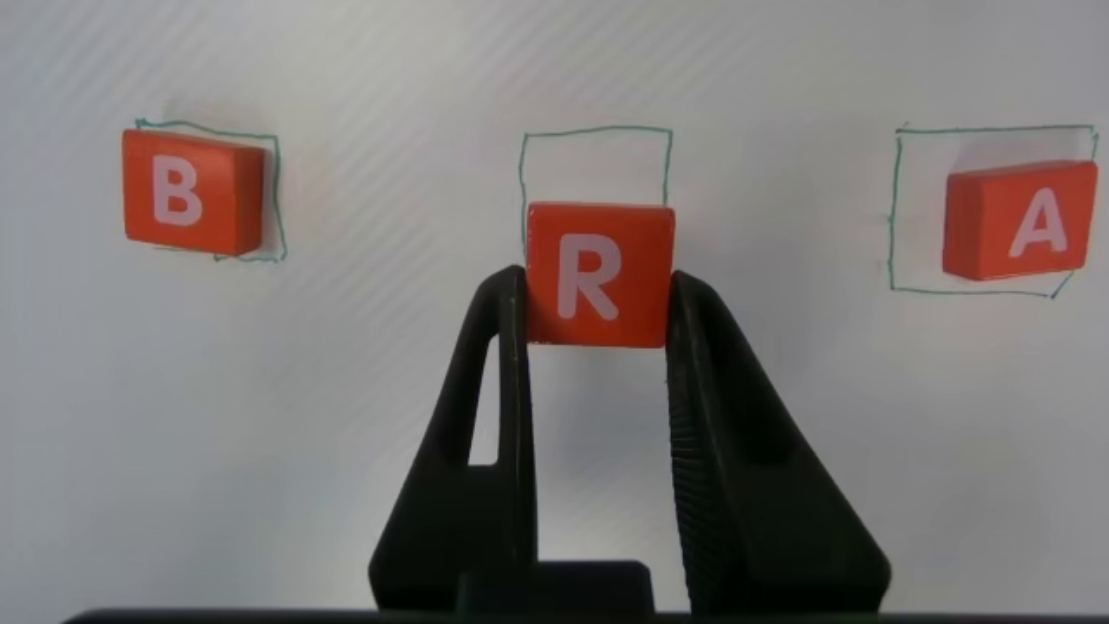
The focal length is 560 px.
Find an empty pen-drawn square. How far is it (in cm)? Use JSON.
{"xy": [596, 160], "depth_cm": 16.0}
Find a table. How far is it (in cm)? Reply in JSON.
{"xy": [347, 399], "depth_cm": 17.9}
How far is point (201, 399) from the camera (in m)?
0.179
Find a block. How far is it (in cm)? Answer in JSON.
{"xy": [1024, 221], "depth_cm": 15.0}
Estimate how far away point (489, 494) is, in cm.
7.6
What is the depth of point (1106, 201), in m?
0.164
